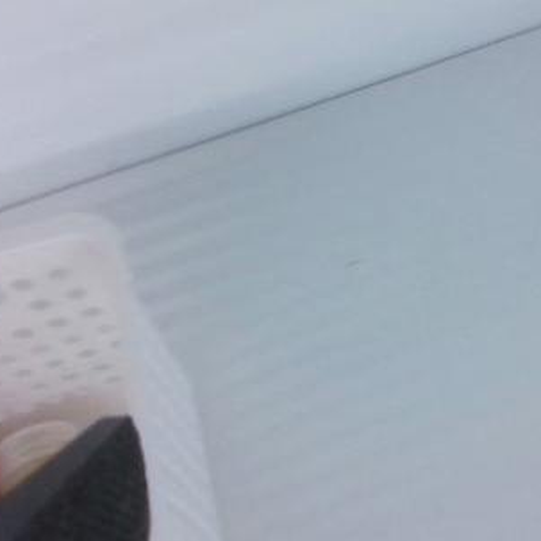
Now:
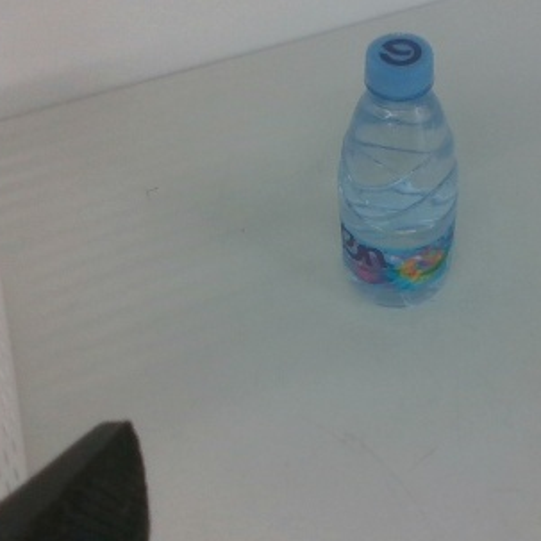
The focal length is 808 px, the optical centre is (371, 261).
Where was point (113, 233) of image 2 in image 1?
[311, 313]
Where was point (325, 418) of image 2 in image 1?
out of view
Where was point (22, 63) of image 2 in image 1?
[193, 86]
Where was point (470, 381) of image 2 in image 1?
out of view
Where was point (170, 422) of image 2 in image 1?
out of view
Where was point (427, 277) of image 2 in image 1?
out of view
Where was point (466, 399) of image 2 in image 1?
out of view
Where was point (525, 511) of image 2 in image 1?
out of view
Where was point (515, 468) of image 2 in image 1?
out of view
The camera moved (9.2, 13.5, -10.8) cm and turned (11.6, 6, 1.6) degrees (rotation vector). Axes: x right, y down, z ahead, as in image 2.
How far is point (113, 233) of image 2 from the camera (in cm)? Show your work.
Same point in image 1: (311, 313)
Lens distortion: small
With the camera's turn undone = (311, 313) rotated by (-11.6, -6, -1.6) degrees = (225, 487)
Parallax in y = 487 - 233 = 254 px
Pixels from centre = 487 - 261 = 226 px
Depth = (focal length × move down - pixels from centre × move ahead) / parallax = (808 × 13.5 - 226 × (-10.8)) / 254 = (10908 - (-2440.8)) / 254 = 13348.8 / 254 = 52.6 cm
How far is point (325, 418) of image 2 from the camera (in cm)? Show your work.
Same point in image 1: out of view, so can't triangulate
Depth ≈ 43.1 cm
